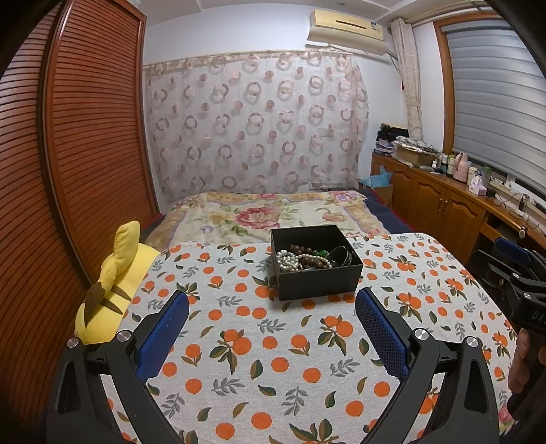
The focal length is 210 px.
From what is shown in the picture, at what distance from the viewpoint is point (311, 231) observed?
397 mm

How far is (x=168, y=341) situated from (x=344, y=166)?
7.701 ft

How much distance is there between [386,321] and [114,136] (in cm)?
115.1

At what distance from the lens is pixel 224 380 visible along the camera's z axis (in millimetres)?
197

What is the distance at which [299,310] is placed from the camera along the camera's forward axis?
0.292 metres

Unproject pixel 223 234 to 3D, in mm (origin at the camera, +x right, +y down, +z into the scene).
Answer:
(-250, 12, 1048)

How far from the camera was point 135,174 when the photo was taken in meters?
0.958

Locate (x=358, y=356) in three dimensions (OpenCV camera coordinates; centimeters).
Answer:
(10.9, 15.6, 21.7)

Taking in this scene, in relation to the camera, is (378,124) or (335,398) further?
(378,124)

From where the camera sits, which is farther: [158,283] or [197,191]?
[197,191]

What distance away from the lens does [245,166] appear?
208.1 cm

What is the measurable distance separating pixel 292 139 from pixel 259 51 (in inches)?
40.40

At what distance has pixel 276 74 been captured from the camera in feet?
5.414

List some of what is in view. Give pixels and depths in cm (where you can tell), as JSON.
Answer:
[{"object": "wooden cabinet", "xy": [440, 205], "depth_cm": 120.9}, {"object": "black open-topped box", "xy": [317, 263], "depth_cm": 32.8}, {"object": "floral bedspread", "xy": [263, 217], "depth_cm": 122.2}, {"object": "yellow plush toy", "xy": [114, 290], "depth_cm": 42.4}, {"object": "dark bangle", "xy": [340, 255]}, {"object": "slatted wooden wardrobe", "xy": [68, 164]}]

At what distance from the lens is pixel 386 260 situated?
385mm

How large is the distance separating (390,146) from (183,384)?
2.378 metres

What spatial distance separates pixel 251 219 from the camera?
3.992ft

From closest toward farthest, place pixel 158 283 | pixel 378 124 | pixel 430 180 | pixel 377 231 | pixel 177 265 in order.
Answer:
pixel 158 283
pixel 177 265
pixel 377 231
pixel 430 180
pixel 378 124
